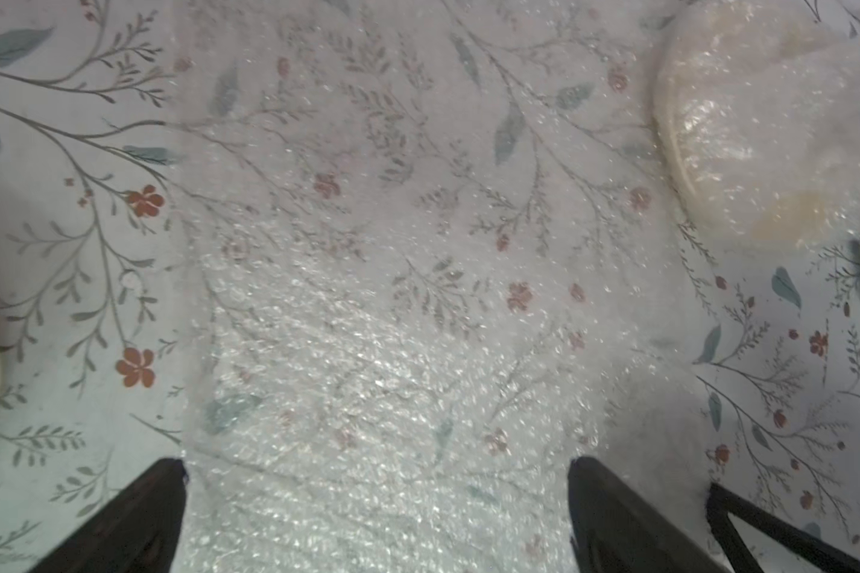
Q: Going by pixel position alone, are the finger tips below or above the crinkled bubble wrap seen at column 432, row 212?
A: Below.
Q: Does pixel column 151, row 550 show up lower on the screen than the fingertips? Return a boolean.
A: True.
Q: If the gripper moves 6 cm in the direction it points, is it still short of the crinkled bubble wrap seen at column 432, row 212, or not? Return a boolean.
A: True
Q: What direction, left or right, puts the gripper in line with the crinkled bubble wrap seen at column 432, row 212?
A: Right.
